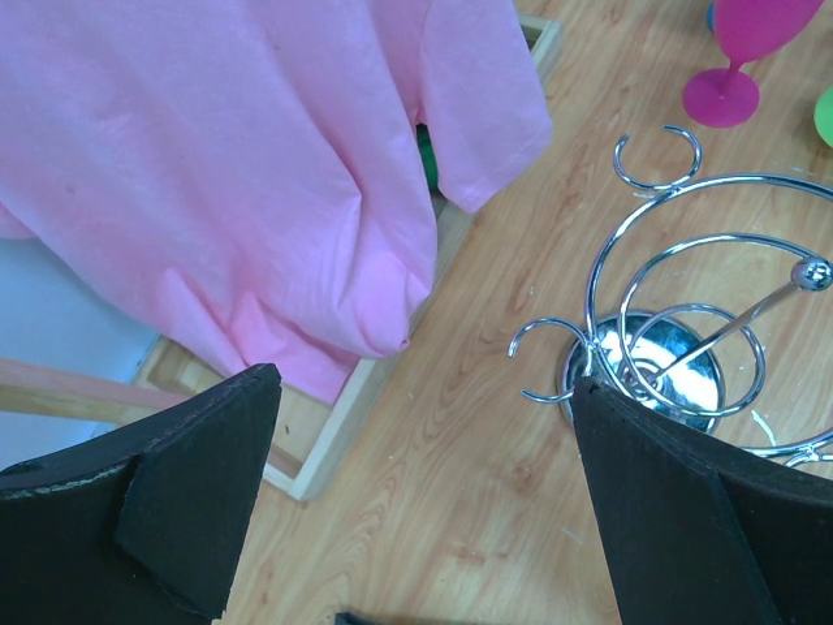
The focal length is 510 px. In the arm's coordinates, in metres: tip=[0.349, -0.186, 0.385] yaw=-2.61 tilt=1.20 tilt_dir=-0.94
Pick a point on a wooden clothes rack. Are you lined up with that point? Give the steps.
Wooden clothes rack: pixel (316, 432)
Spot straight below the gripper: (521, 452)
Gap right in the image ~ -0.210 m
Gap up in the image ~ 0.017 m
Image right, in the arm's axes = (cos(yaw), sin(yaw)) = (cos(-2.61), sin(-2.61)) = (-0.862, -0.507)
Image up, in the arm's axes = (-sin(yaw), cos(yaw)) = (0.507, -0.862)
Move = gap right * image right + gap up * image up = -0.210 * (-0.862, -0.507) + 0.017 * (0.507, -0.862) = (0.190, 0.092) m
Target = tip + move = (0.349, -0.186) + (0.190, 0.092) = (0.539, -0.094) m
Distance to move = sqrt(0.190**2 + 0.092**2) = 0.211 m
Lined up (within 0.02 m)? 0.211 >= 0.02, so no
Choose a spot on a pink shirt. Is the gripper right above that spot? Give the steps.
Pink shirt: pixel (212, 155)
Spot straight below the gripper: (521, 452)
Gap right in the image ~ -0.199 m
Gap up in the image ~ 0.197 m
Image right, in the arm's axes = (cos(yaw), sin(yaw)) = (cos(-2.61), sin(-2.61)) = (-0.862, -0.507)
Image up, in the arm's axes = (-sin(yaw), cos(yaw)) = (0.507, -0.862)
Move = gap right * image right + gap up * image up = -0.199 * (-0.862, -0.507) + 0.197 * (0.507, -0.862) = (0.271, -0.069) m
Target = tip + move = (0.349, -0.186) + (0.271, -0.069) = (0.620, -0.255) m
Distance to move = sqrt(0.271**2 + (-0.069)**2) = 0.280 m
Lined up (within 0.02 m)? 0.280 >= 0.02, so no
